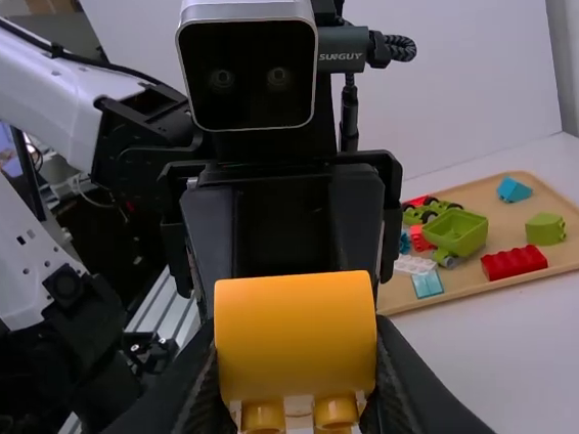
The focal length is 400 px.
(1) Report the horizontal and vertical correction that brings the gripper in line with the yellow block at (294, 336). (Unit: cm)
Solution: left: 0.1 centimetres and up: 1.4 centimetres
